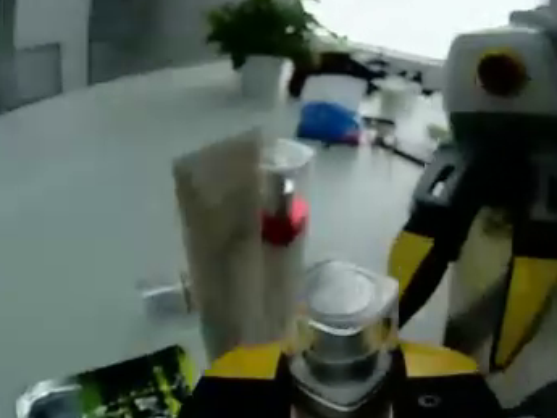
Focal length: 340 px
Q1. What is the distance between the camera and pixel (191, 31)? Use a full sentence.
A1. The distance between the lens and pixel (191, 31) is 91.9 in.

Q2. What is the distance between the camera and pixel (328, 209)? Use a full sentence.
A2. The distance between the lens and pixel (328, 209) is 18.1 in.

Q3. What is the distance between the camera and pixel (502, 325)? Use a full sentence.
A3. The distance between the lens and pixel (502, 325) is 3.9 in.

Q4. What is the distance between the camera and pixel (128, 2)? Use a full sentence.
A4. The distance between the lens and pixel (128, 2) is 93.0 in.

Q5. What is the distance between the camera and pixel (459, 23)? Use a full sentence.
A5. The distance between the lens and pixel (459, 23) is 65.2 in.

